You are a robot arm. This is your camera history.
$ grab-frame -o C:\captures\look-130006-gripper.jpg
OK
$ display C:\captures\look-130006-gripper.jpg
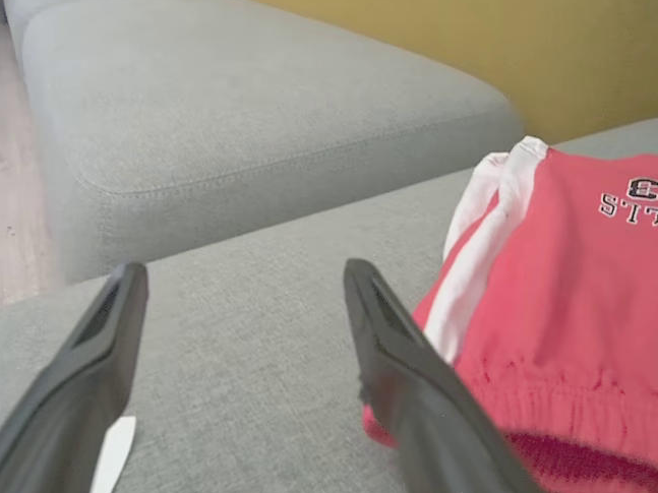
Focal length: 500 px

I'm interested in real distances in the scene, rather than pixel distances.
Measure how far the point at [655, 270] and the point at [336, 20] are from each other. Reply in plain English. Close to 0.905m.
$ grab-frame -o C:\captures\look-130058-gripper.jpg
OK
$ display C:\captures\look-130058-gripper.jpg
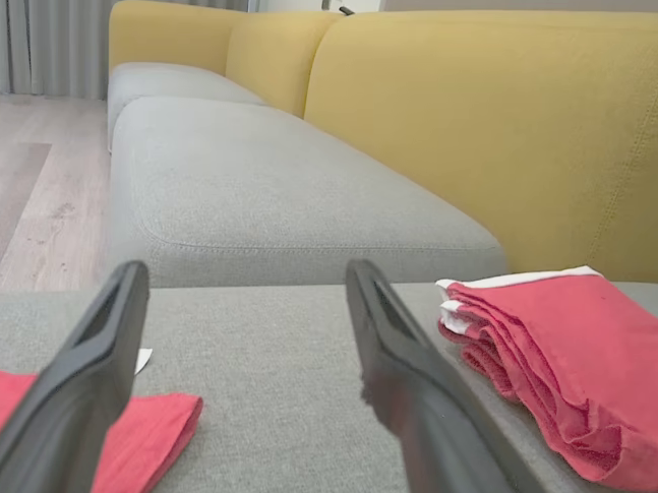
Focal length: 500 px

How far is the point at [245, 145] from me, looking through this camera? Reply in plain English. Roughly 0.929m from the viewpoint.
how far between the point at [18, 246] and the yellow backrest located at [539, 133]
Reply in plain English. Straight line: 1.143m.
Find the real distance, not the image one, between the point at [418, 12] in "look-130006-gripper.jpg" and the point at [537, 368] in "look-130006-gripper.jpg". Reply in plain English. Around 0.785m.
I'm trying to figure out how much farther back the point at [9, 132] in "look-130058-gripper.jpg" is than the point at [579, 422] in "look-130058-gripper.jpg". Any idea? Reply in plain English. 1.781m more distance.
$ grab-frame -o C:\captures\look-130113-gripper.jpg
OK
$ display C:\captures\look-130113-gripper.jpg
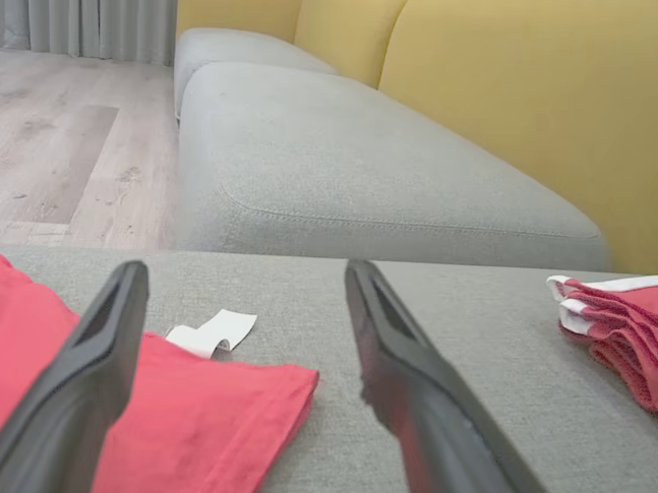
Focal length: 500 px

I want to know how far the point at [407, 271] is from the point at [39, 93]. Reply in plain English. Roughly 2.257m.
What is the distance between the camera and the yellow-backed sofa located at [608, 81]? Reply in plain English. Depth: 0.823m.
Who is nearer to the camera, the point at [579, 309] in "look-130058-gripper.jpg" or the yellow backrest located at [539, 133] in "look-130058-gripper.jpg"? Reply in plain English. That's the point at [579, 309] in "look-130058-gripper.jpg".
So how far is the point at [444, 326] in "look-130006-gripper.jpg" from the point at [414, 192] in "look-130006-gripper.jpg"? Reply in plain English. About 0.194m.
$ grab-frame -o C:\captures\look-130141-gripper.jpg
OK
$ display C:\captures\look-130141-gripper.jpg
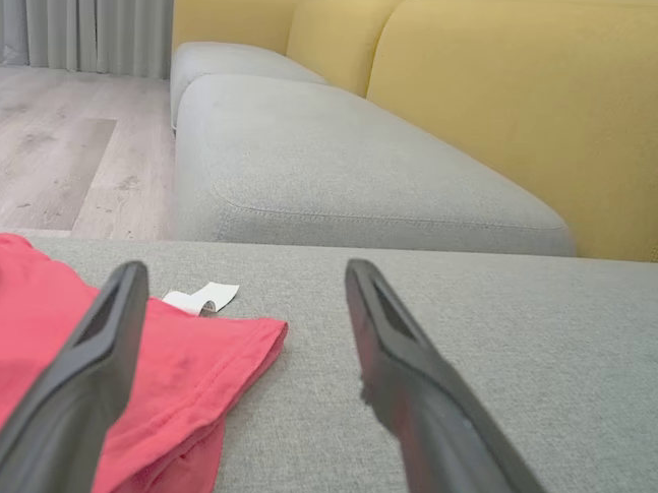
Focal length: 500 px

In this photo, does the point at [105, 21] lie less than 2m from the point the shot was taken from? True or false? false
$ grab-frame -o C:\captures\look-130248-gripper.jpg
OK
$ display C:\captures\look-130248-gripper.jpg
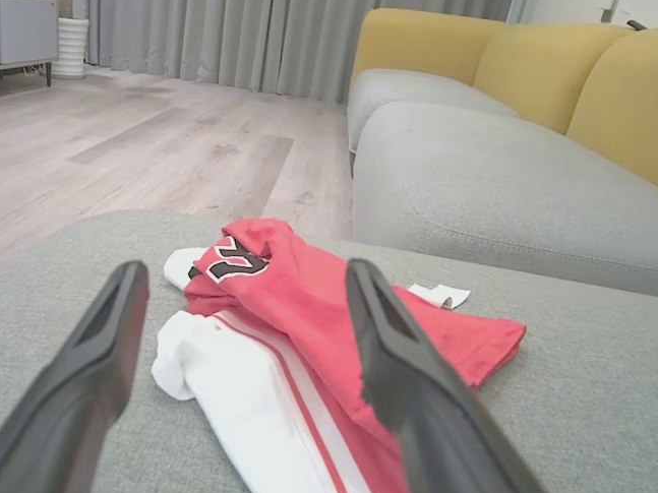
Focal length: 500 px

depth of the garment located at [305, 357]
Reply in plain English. Close to 0.235m.
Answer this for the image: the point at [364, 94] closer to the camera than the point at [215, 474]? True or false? false
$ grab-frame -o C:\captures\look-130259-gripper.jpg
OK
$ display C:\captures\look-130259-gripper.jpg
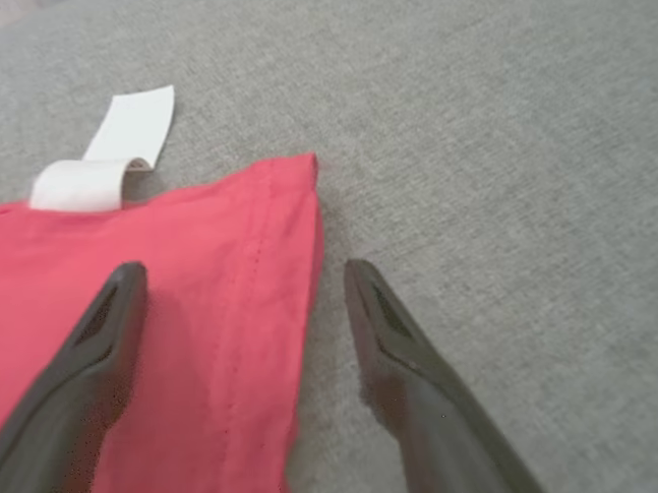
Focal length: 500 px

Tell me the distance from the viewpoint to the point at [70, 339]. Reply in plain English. 0.077m or so.
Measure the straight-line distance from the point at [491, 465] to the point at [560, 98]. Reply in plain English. roughly 0.124m
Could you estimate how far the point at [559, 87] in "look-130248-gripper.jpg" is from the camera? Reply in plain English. Close to 1.714m.
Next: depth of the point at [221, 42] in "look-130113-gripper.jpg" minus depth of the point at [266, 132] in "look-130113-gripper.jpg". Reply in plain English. Depth difference is 1.139m.
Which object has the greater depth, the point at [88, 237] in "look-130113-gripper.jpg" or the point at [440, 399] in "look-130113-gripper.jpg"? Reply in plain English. The point at [88, 237] in "look-130113-gripper.jpg".
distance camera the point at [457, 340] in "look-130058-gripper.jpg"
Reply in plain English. I'd estimate 0.366m.
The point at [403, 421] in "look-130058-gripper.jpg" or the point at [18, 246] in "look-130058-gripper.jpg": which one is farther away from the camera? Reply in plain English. The point at [18, 246] in "look-130058-gripper.jpg", it's more distant.
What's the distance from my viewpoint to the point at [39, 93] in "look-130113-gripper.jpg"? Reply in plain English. The point at [39, 93] in "look-130113-gripper.jpg" sits about 2.055m away.
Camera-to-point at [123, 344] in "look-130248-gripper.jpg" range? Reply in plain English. 0.079m from the camera.
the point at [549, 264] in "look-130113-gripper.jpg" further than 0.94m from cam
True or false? false
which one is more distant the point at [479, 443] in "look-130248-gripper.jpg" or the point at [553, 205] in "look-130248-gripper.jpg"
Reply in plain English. Probably the point at [553, 205] in "look-130248-gripper.jpg".
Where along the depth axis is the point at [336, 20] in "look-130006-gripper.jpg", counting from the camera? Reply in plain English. Somewhere near 1.004m.
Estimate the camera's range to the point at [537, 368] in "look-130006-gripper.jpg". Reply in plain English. Close to 0.157m.
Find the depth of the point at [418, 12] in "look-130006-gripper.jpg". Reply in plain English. Roughly 0.820m from the viewpoint.
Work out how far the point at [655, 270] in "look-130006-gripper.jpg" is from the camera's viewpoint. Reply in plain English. Maybe 0.238m.
